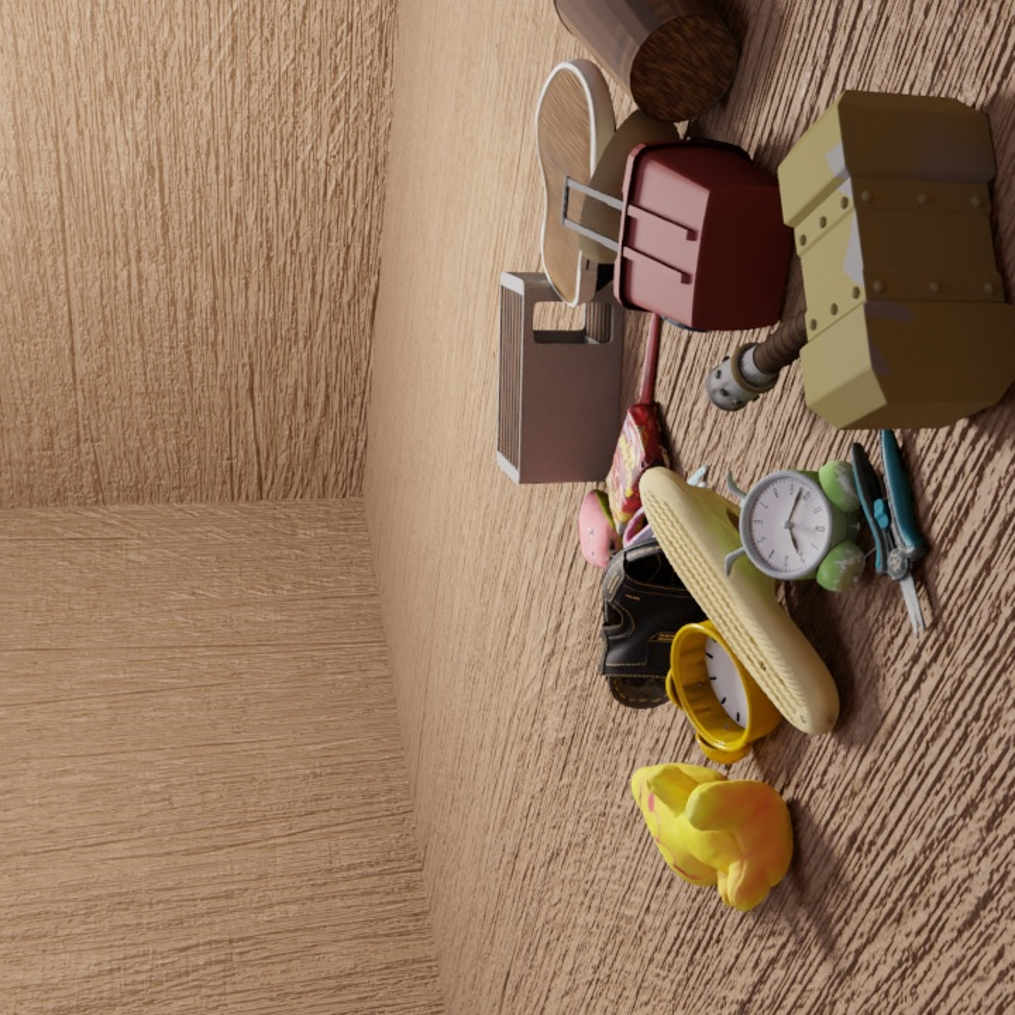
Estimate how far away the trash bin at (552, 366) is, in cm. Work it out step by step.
Edge pixels: (541, 273), (536, 483)
Physical span across the line of sight ≈ 24.3 cm
Apparent span = √((541 − 536)² + (483 − 273)²) = 210 px
Focal length ≈ 1290 px
Depth = focal length × physical span / apparent span = 1290 × 24.3 / 210 = 149.3 cm
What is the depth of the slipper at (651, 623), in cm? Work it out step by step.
Edge pixels: (652, 538), (648, 708)
Physical span across the line of sight ≈ 15.8 cm
Apparent span = √((652 − 648)² + (708 − 538)²) = 170 px
Depth = focal length × physical span / apparent span = 1290 × 15.8 / 170 = 119.9 cm
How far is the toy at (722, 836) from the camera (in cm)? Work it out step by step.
Edge pixels: (645, 824), (792, 824)
Physical span across the line of sight ≈ 12.8 cm
Apparent span = 792 − 645 = 147 px
Depth = focal length × physical span / apparent span = 1290 × 12.8 / 147 = 112.3 cm
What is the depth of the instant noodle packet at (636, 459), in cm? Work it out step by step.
Edge pixels: (653, 403), (618, 532)
Physical span across the line of sight ≈ 14.2 cm
Apparent span = √((653 − 618)² + (532 − 403)²) = 134 px
Depth = focal length × physical span / apparent span = 1290 × 14.2 / 134 = 136.7 cm
